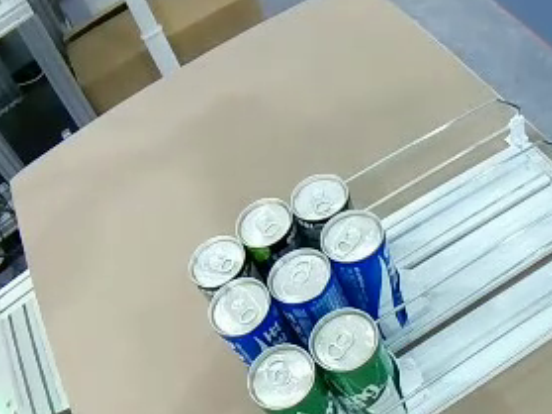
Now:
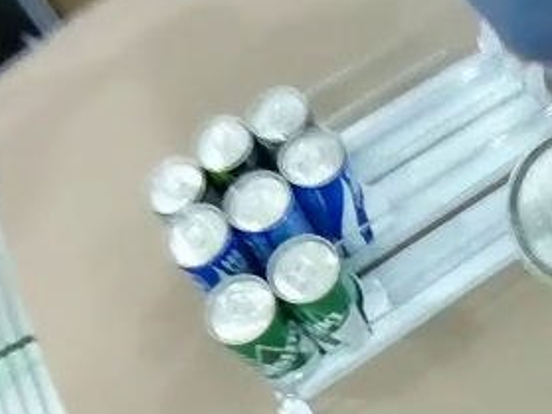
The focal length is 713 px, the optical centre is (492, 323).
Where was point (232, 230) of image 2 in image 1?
[274, 303]
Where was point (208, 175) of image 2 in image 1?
[250, 253]
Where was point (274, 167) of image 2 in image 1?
[315, 245]
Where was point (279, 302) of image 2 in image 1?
[319, 370]
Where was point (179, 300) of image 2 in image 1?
[216, 379]
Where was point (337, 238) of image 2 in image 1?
[374, 317]
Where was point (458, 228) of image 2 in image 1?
[490, 312]
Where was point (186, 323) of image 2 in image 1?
[224, 400]
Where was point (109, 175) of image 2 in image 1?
[150, 256]
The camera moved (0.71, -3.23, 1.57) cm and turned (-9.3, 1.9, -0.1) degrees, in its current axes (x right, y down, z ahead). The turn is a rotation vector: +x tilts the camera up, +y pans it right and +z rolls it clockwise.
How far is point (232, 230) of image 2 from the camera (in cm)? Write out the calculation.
Match in image 1: (274, 303)
Lens distortion: too large to triangulate
Depth by eye ≈ 50.3 cm
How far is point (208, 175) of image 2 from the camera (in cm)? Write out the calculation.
Match in image 1: (250, 253)
Lens distortion: too large to triangulate
Depth by eye ≈ 54.7 cm
